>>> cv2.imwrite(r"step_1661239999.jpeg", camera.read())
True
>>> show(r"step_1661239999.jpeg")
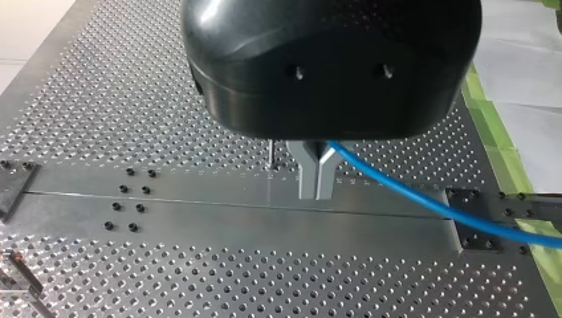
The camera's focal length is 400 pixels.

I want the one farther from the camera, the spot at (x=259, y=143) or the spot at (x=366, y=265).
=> spot at (x=259, y=143)
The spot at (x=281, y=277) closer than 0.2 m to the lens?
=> No
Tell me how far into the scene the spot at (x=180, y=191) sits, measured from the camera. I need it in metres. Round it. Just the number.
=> 0.55
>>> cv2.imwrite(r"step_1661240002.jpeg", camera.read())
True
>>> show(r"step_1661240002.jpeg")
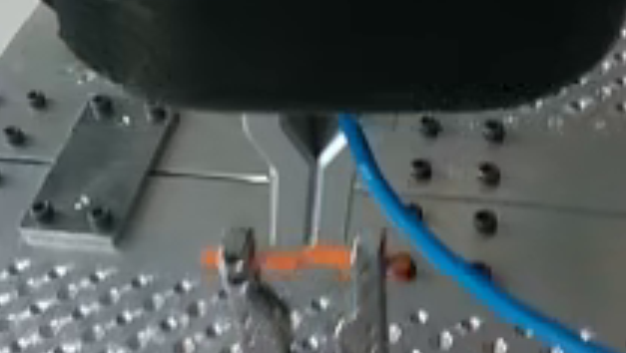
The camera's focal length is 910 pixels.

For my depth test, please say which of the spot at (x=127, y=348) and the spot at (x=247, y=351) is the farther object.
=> spot at (x=127, y=348)
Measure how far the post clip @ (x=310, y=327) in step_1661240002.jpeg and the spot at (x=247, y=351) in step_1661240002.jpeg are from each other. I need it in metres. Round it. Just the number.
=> 0.17
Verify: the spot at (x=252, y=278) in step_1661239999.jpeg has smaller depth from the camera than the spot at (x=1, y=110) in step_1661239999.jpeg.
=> Yes
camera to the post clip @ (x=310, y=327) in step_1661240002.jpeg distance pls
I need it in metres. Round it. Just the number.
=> 0.37
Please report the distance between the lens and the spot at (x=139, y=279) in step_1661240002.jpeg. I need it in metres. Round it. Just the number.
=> 0.39
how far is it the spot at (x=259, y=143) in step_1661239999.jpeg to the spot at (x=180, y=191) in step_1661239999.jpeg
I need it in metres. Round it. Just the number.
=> 0.14
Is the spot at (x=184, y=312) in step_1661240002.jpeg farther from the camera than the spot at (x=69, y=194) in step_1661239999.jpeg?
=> No
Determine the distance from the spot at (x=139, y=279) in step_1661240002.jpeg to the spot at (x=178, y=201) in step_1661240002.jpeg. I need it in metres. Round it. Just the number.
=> 0.05
